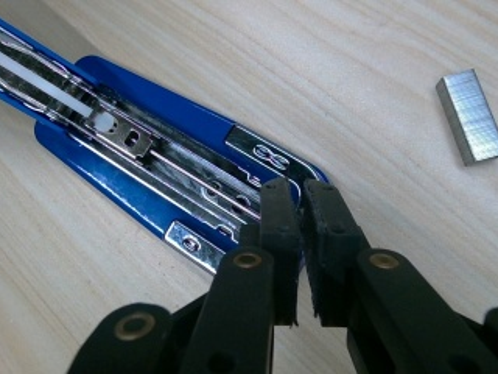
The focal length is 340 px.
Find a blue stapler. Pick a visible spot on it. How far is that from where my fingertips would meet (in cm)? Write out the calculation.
Where the fingertips would meet: at (293, 206), depth ≈ 11.2 cm
Blue stapler: at (176, 162), depth ≈ 14.7 cm
Ahead = object depth − fingertip depth = 14.7 − 11.2 = 3.5 cm
Right of the fingertips ≈ -4.8 cm
Down from the fingertips ≈ -1.7 cm
Total distance = √(ahead² + right² + down²) = √(3.5² + (-4.8)² + (-1.7)²) = 6.2 cm
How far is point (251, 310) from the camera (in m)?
0.06
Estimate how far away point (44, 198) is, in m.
0.16
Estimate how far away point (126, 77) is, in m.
0.16
